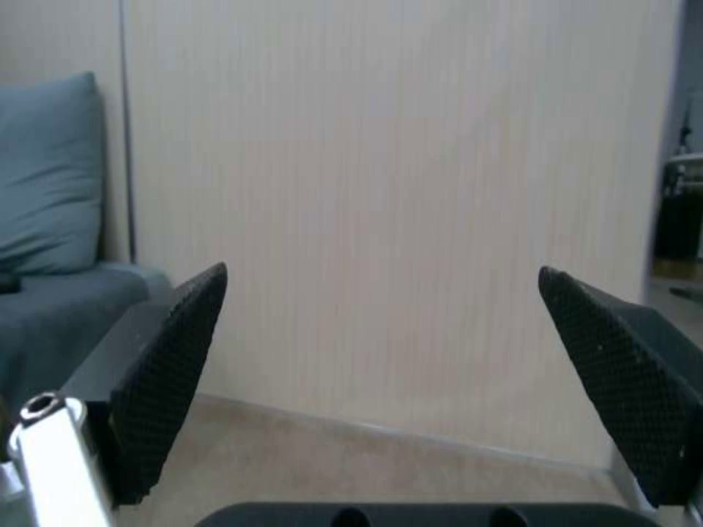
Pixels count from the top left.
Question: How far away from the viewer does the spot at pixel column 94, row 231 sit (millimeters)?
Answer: 959 millimeters

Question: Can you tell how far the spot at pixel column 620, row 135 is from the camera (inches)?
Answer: 30.6 inches

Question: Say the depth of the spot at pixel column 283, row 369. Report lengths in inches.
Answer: 39.9 inches

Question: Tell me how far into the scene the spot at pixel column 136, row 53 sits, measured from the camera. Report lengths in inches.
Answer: 38.1 inches

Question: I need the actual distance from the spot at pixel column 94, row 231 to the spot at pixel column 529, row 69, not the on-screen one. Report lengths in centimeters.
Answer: 112.6 centimeters

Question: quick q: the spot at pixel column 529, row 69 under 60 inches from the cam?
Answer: yes

